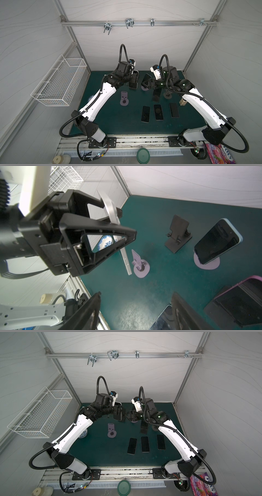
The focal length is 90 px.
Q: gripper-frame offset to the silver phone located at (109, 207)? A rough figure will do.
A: Relative to the gripper's fingertips, the silver phone located at (109, 207) is positioned 25 millimetres to the left, 77 millimetres up and 42 millimetres forward.
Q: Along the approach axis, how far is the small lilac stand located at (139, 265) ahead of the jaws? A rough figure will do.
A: Along where the gripper points, the separation between its tips and the small lilac stand located at (139, 265) is 262 millimetres.
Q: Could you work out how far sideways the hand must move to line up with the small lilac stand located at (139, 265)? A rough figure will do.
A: The off-center distance of the small lilac stand located at (139, 265) from the gripper centerline is 22 millimetres to the right.
